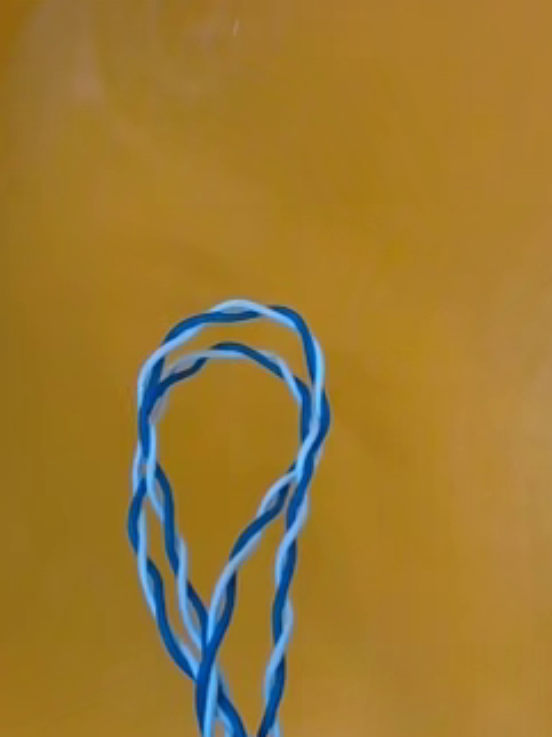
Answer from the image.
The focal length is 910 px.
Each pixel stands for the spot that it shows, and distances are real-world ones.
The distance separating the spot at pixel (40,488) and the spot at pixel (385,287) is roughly 6.7 centimetres.
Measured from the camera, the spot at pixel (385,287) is 14.5 centimetres away.
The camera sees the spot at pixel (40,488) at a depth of 15.4 centimetres.
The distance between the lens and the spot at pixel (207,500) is 15.2 centimetres.
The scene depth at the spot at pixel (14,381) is 15.1 centimetres.
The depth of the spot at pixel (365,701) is 15.5 centimetres.
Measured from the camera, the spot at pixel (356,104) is 14.1 centimetres away.
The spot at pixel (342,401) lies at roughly 14.8 centimetres from the camera.
